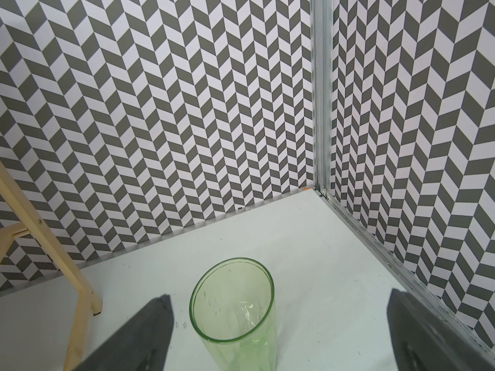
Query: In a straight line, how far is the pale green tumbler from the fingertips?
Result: 0.207 metres
